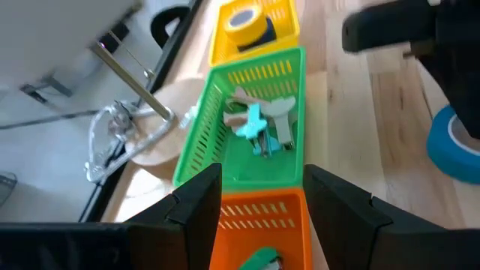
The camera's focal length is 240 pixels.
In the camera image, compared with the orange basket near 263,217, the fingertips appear higher.
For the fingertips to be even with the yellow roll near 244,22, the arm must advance 27cm.
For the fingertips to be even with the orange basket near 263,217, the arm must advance 7cm.
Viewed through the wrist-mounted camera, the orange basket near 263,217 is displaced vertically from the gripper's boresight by 7cm down.
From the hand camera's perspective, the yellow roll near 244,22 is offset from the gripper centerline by 9cm up.
